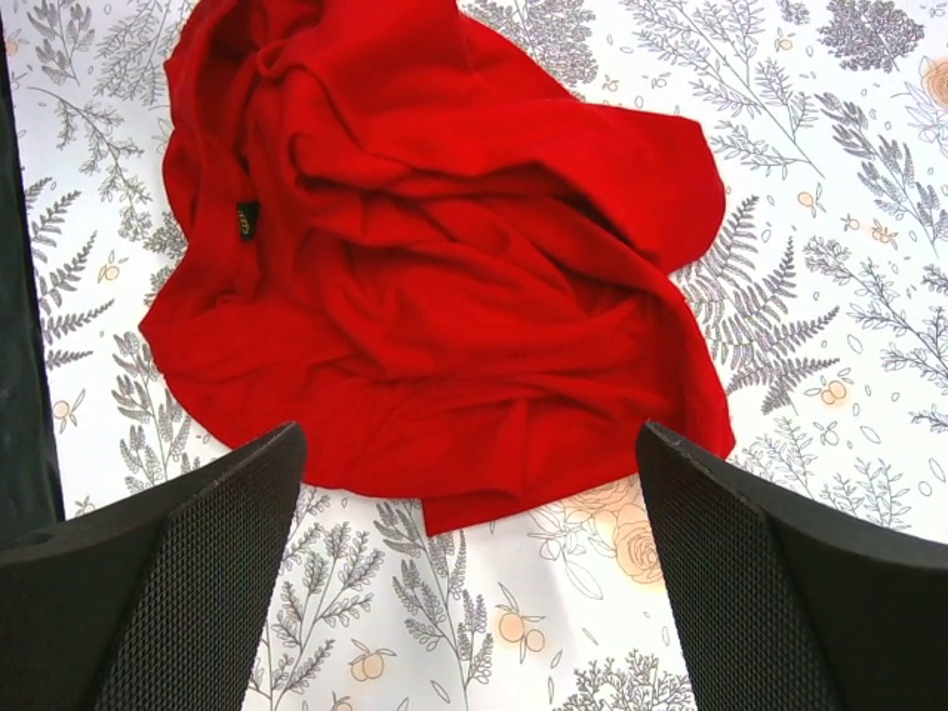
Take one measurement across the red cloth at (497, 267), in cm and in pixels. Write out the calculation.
Actual span ≈ 23.2 cm
Edges: (178, 267), (679, 267)
Apparent span = 679 - 178 = 501 px
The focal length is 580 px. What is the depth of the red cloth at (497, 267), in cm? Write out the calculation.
Distance from the camera = focal length × actual span / apparent span = 580 × 23.2 / 501 = 26.9 cm
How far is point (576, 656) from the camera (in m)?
0.241
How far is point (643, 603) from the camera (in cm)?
24.7
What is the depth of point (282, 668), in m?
0.240
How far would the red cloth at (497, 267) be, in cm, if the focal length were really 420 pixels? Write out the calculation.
Distance from the camera = focal length × actual span / apparent span = 420 × 23.2 / 501 = 19.4 cm
